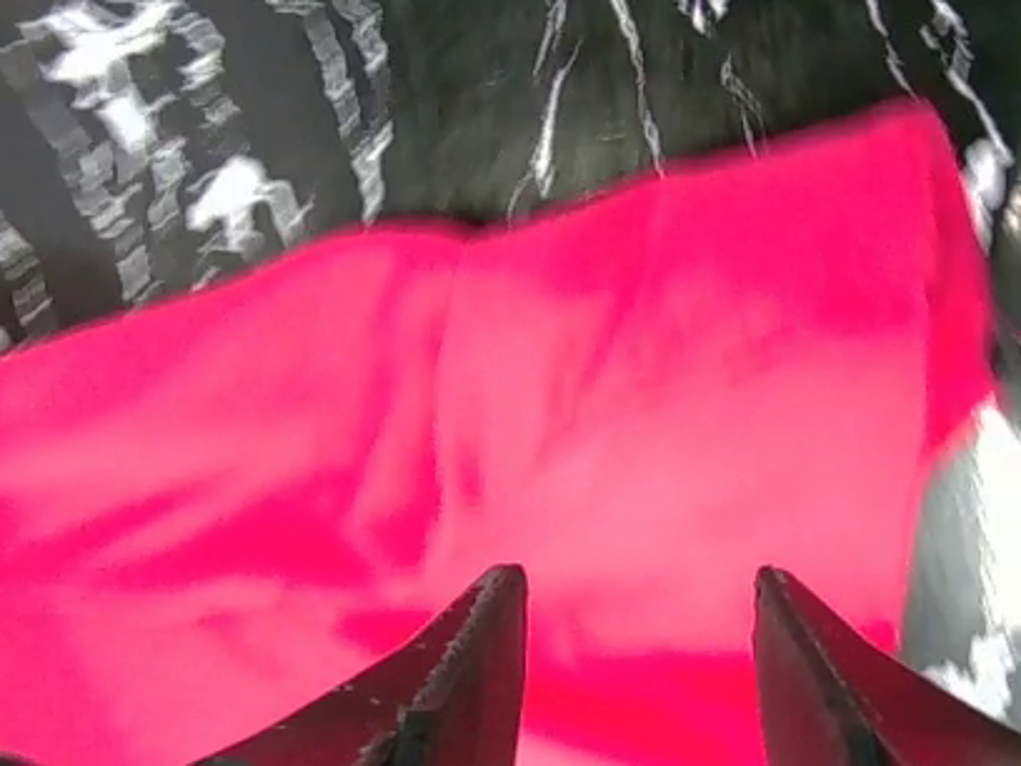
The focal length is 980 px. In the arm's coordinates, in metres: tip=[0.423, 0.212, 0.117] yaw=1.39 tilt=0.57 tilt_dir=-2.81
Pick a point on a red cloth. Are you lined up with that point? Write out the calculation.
Red cloth: at (121, 539)
Spot straight below the gripper: (750, 410)
Gap right in the image ≈ -0.194 m
Gap up in the image ≈ -0.060 m
Image right, in the arm's axes = (cos(yaw), sin(yaw)) = (cos(1.39), sin(1.39)) = (0.180, 0.984)
Image up, in the arm's axes = (-sin(yaw), cos(yaw)) = (-0.984, 0.180)
Move = gap right × image right + gap up × image up = -0.194 × (0.180, 0.984) + (-0.060) × (-0.984, 0.180) = (0.024, -0.202) m
Goal = tip + move = (0.423, 0.212) + (0.024, -0.202) = (0.447, 0.010) m
Length of the move = √(0.024² + (-0.202)²) = 0.203 m
Lined up (within 0.02 m)? 0.203 ≥ 0.02, so no
